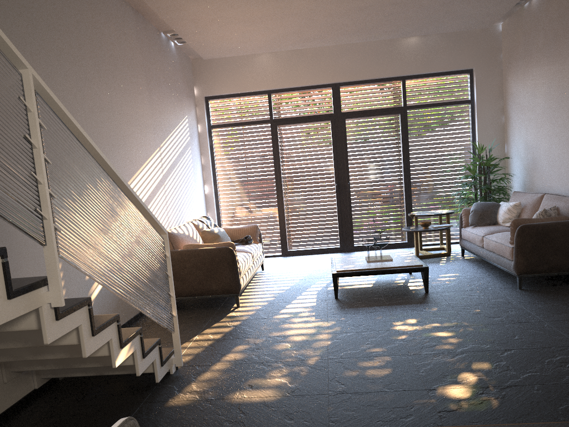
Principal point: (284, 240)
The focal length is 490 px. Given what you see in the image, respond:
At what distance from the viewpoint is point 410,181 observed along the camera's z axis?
8.48m

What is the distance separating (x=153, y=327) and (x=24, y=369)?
1.82 meters

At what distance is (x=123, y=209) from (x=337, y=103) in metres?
6.24

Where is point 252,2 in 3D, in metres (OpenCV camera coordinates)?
(-0.37, -2.76, 5.71)

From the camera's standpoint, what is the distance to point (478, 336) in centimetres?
388

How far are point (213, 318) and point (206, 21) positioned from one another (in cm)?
376

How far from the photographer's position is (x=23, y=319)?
2155 mm

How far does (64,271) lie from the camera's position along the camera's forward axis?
12.9ft

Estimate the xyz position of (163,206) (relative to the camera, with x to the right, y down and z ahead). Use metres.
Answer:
(-1.58, -0.44, 6.41)

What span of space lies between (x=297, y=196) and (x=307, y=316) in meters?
4.18

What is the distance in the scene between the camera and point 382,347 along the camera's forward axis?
3828mm

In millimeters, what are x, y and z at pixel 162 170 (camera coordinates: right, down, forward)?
(-1610, -926, 6494)

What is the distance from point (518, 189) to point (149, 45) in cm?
587

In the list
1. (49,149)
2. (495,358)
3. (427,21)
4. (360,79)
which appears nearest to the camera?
(49,149)

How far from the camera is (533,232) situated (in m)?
5.05

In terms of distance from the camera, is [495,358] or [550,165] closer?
[495,358]

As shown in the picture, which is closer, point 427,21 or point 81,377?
point 81,377

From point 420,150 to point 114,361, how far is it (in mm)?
6977

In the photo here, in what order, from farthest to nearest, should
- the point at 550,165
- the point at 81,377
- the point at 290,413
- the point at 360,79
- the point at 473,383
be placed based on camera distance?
the point at 360,79 > the point at 550,165 > the point at 81,377 > the point at 473,383 > the point at 290,413

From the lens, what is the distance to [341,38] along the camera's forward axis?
7.53m

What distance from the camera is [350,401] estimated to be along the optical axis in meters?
2.96

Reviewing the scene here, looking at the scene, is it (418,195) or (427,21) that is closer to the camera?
(427,21)

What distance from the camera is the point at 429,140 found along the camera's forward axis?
8.44m
